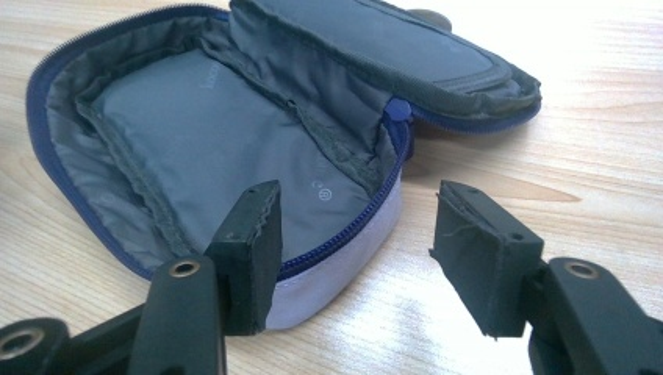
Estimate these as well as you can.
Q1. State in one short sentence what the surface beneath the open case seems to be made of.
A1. The surface seems to be made of light-coloured wood or a wood-grain laminate.

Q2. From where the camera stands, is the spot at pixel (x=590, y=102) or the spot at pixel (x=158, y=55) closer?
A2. spot at pixel (x=590, y=102)

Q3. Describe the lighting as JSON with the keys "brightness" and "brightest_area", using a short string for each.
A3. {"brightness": "bright", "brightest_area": "upper right of the tabletop"}

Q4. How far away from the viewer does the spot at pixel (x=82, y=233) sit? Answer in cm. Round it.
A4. 18

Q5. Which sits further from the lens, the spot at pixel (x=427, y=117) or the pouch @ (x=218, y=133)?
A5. pouch @ (x=218, y=133)

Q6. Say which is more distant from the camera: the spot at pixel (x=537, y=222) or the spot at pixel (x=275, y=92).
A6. spot at pixel (x=275, y=92)

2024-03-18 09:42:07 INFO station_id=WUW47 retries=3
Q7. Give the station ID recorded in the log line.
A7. WUW47

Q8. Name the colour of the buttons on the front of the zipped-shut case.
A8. The case is unzipped and open, with no buttons visible.

